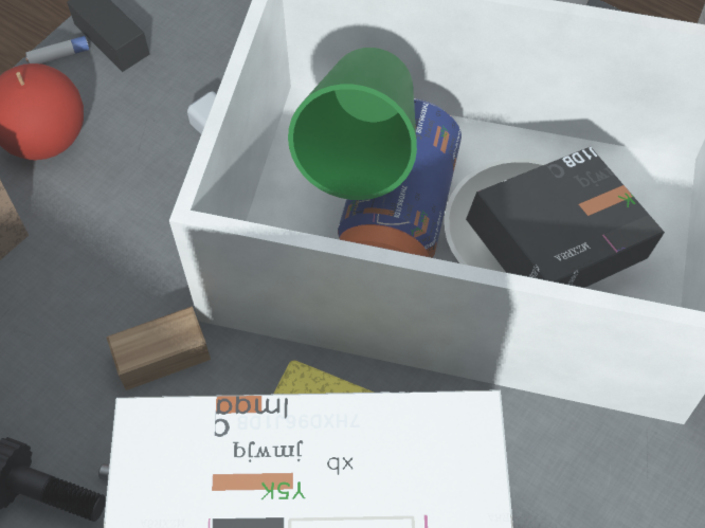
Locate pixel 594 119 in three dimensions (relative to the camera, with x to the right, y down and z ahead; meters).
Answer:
(0.161, -0.096, 0.728)

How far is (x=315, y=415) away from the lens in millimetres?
423

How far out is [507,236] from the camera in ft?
2.07

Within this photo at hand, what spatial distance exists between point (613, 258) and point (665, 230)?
95 millimetres

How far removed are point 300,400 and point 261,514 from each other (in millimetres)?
47

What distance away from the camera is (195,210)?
1.953ft

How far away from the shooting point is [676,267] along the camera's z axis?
698mm

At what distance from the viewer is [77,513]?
0.61m

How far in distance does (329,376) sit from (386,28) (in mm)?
227

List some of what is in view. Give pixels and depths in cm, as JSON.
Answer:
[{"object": "bolt", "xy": [22, 479], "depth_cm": 60.9}, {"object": "box", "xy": [309, 481], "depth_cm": 41.0}, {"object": "cup", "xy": [357, 127], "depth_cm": 67.8}, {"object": "block", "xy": [158, 348], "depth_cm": 64.9}]

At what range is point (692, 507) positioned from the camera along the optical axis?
625mm

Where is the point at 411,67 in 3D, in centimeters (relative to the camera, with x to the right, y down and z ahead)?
(3.9, -13.1, 72.5)

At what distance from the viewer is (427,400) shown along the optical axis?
426 millimetres

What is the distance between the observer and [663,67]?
670 millimetres

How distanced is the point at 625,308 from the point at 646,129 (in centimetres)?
21.2
